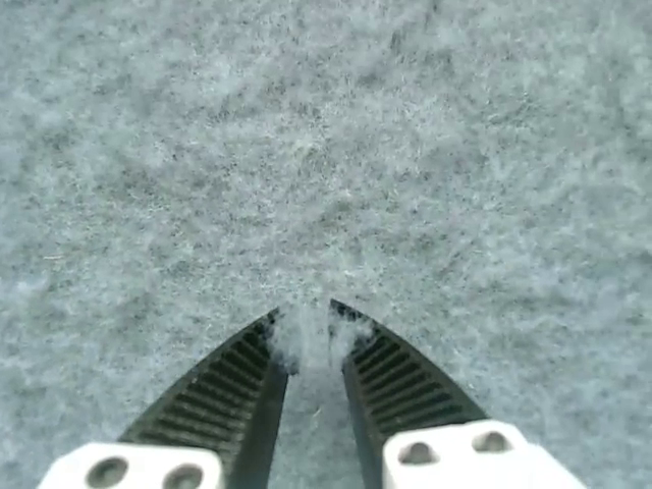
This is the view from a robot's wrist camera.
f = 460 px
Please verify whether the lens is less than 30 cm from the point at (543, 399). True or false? True.
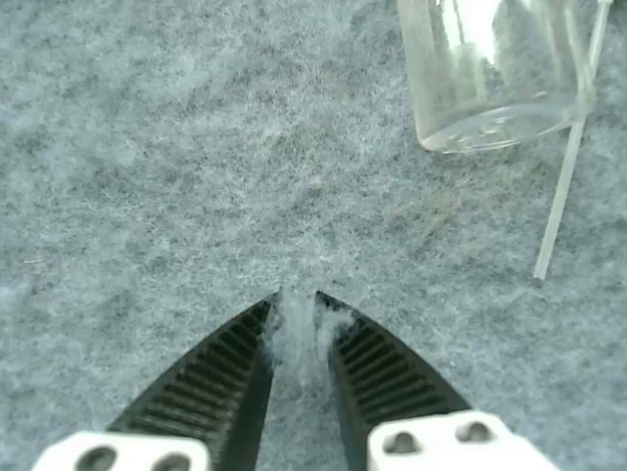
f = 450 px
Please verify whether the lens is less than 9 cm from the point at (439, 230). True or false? False.
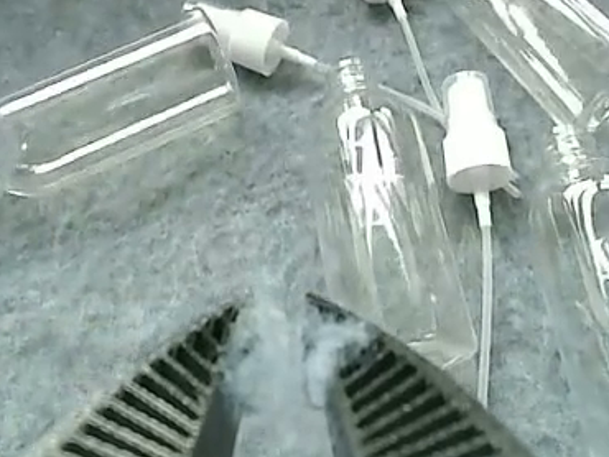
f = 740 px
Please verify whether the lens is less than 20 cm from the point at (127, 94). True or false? False.
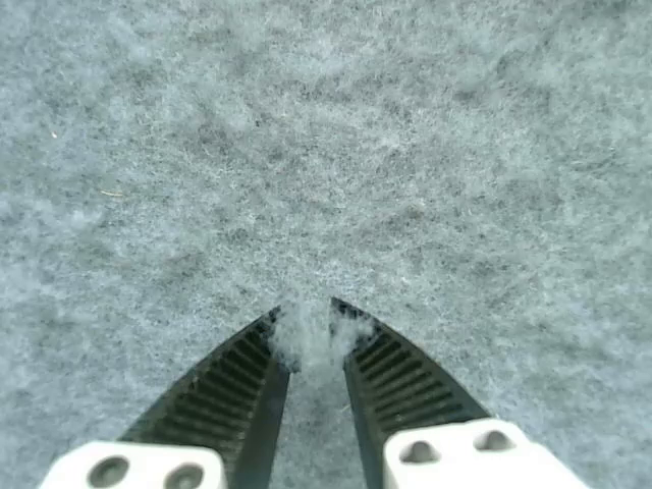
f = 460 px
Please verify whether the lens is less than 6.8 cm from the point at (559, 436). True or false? False.
